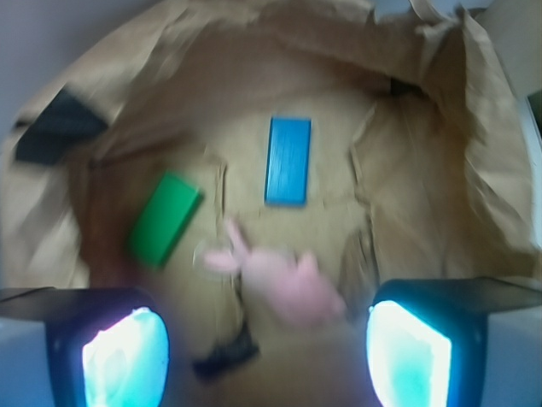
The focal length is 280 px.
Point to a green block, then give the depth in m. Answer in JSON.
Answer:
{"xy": [164, 218], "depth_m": 0.199}

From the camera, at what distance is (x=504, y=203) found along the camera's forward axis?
12.3 cm

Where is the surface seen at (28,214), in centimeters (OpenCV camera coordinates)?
(-9.6, 0.4, 10.2)

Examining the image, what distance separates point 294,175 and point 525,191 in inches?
5.08

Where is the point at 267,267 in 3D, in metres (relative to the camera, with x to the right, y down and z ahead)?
(-0.002, 0.041, 0.183)

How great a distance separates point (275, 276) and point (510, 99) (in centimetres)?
15.1

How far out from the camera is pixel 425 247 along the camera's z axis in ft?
0.705

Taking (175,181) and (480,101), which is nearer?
(480,101)

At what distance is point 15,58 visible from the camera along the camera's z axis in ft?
0.696

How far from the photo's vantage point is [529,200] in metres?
0.120

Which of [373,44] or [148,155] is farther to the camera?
[148,155]

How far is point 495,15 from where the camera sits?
19.6cm

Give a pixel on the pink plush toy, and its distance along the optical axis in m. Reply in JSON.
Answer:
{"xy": [284, 275], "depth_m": 0.182}

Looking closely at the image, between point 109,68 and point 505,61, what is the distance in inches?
10.76

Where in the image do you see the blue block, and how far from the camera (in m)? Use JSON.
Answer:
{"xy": [288, 160], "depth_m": 0.204}

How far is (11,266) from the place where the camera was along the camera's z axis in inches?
4.12

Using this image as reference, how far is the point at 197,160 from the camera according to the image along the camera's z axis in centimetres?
21.3

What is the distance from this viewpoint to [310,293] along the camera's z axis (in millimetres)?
182

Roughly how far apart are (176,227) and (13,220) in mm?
105
